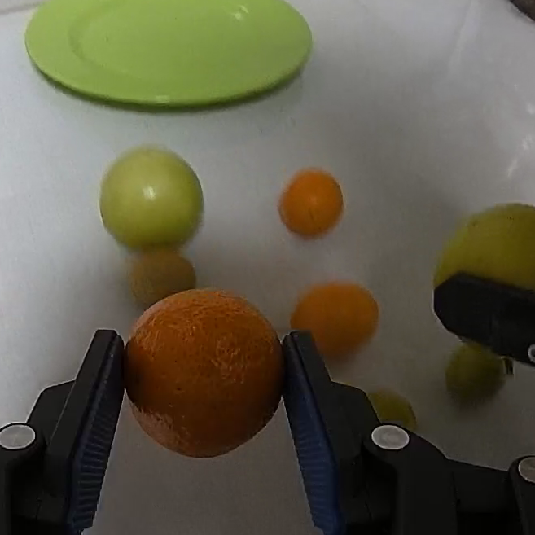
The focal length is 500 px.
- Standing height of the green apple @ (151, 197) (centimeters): 4.4
